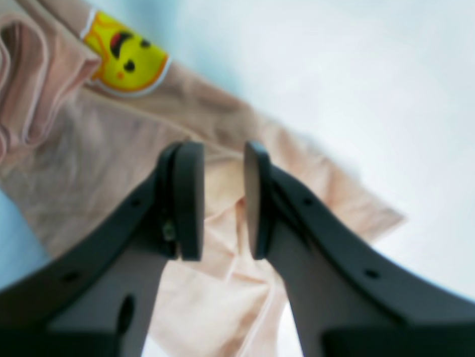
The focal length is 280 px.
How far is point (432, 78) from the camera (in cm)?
20.8
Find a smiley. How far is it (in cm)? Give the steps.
Location: (127, 56)
Edge pixels: (82, 38), (156, 84)
Span in the image = sqrt((156 - 82)^2 + (84 - 38)^2) = 87 px
Physical span: about 6.8 cm
Depth = focal length * physical span / span in the image = 280 * 6.8 / 87 = 21.9 cm
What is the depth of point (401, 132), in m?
0.212
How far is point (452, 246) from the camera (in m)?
0.212
